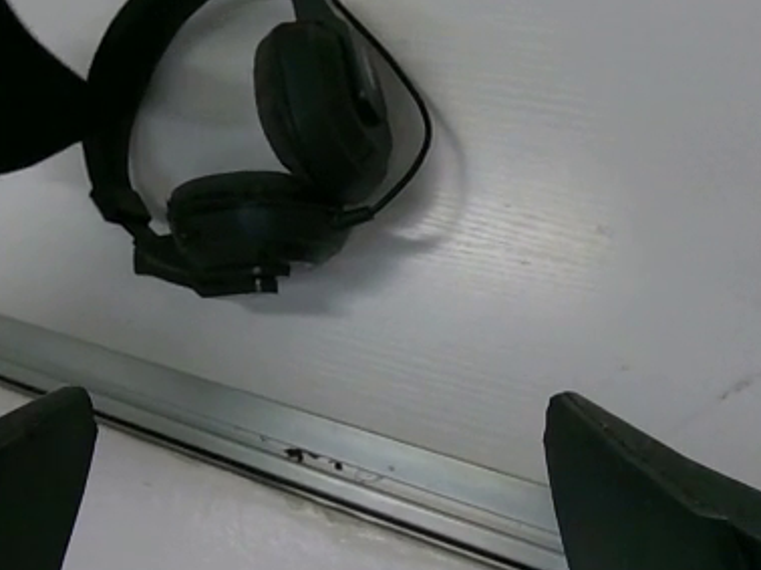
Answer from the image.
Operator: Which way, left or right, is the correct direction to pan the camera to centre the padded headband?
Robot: left
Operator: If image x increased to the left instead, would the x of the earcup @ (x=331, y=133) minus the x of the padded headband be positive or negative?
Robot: negative
